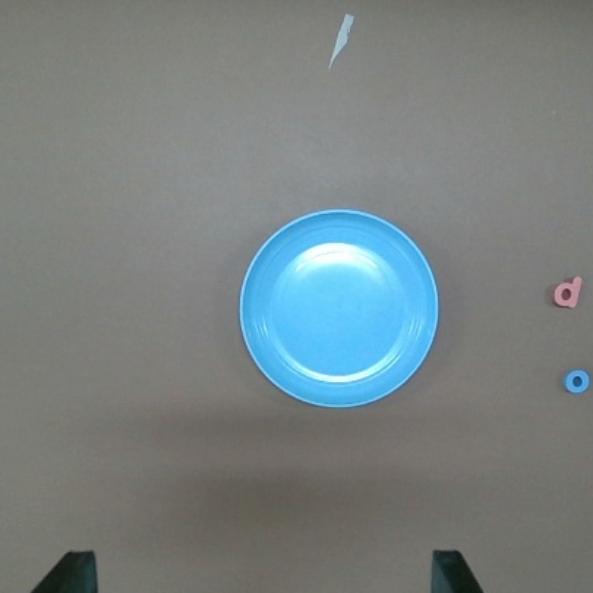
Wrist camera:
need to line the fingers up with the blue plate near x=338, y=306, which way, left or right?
right

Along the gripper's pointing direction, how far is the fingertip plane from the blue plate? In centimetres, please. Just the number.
42.7

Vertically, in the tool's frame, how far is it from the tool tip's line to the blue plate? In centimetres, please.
6.8 up

